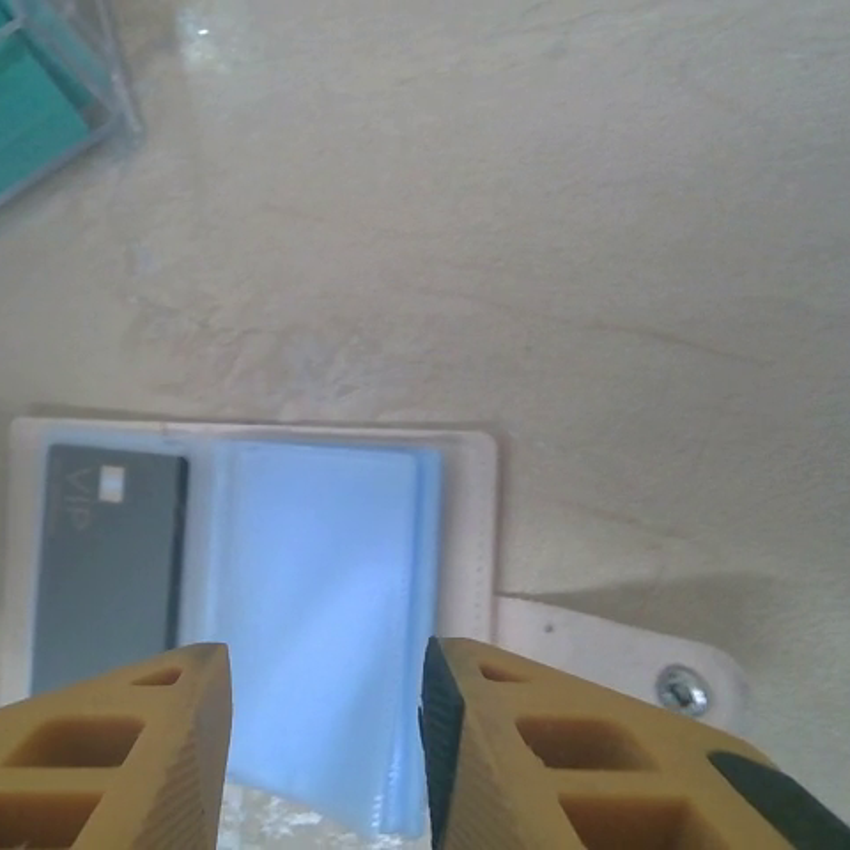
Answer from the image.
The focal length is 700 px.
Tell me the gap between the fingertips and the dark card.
14.3 cm

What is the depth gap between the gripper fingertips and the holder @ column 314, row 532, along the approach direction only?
8.9 cm

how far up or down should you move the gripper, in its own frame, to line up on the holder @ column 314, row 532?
down by 4.1 cm

